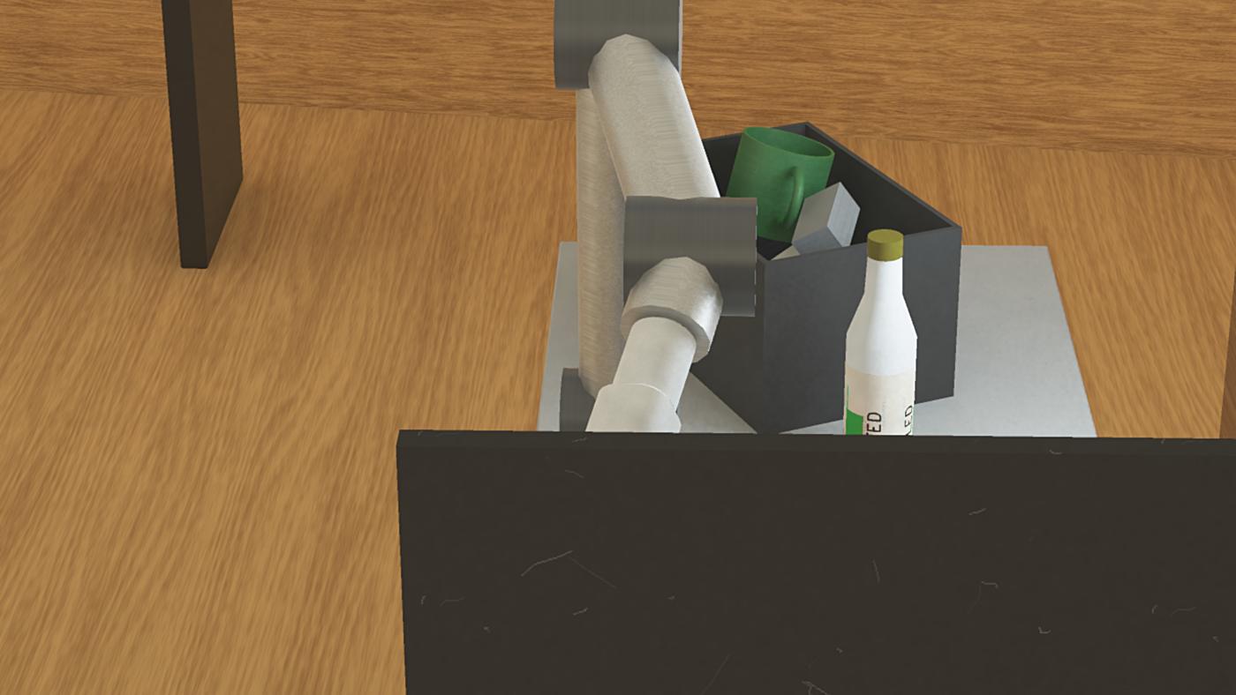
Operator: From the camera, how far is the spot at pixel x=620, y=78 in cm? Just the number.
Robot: 202
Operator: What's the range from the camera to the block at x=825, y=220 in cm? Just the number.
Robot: 264
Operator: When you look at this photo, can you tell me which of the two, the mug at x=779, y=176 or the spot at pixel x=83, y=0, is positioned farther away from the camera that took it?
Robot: spot at pixel x=83, y=0
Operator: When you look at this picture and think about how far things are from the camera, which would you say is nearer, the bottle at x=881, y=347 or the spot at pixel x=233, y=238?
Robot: bottle at x=881, y=347
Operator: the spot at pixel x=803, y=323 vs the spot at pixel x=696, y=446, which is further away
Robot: spot at pixel x=803, y=323
